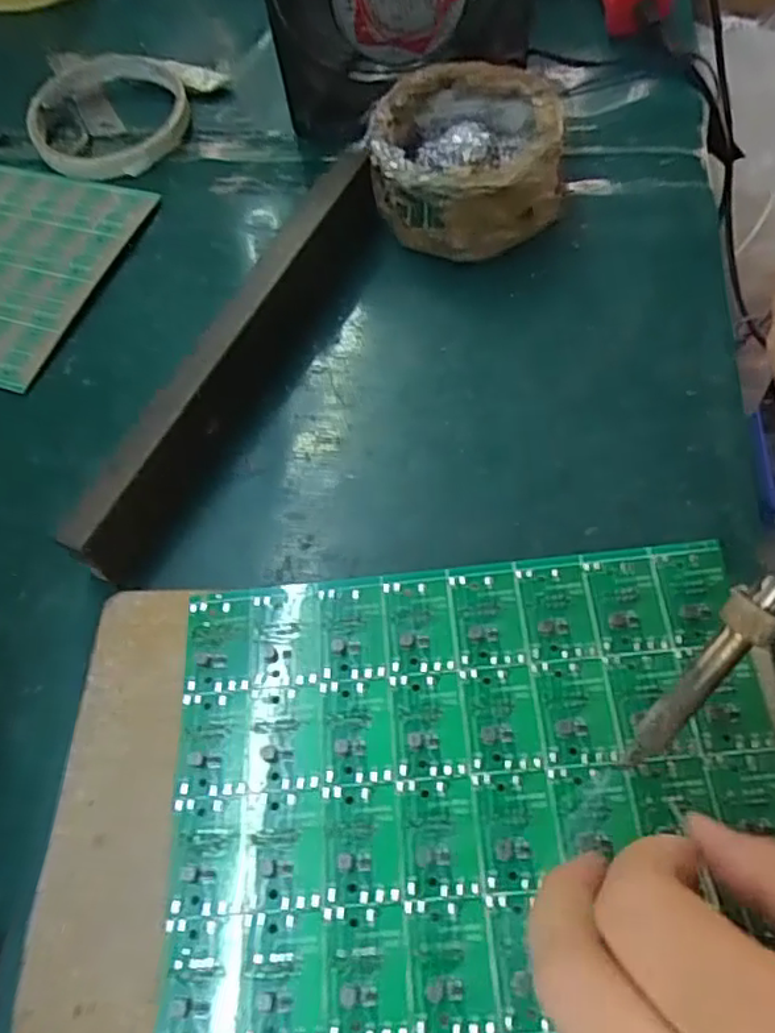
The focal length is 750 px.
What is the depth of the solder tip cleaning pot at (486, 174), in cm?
33.3
